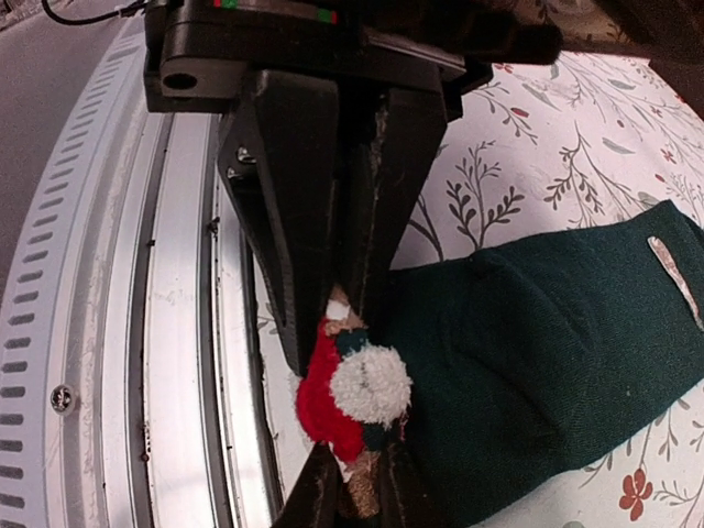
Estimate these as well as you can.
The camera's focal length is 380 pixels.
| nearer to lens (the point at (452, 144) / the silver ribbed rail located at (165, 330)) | The silver ribbed rail located at (165, 330) |
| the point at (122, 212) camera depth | 150 mm |
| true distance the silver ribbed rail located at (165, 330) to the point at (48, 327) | 58 mm |
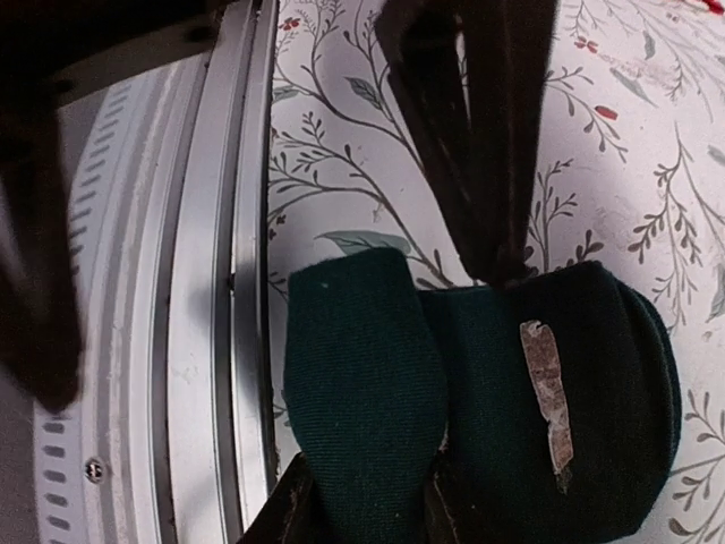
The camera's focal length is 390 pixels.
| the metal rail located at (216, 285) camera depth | 139 mm |
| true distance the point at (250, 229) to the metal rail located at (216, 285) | 25 mm |
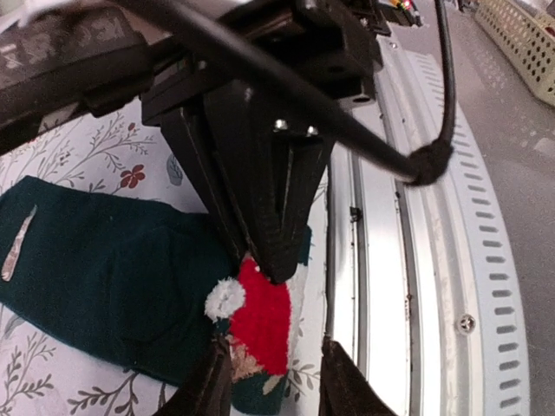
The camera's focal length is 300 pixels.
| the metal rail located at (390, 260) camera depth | 150 mm |
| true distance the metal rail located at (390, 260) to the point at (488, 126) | 181 mm |
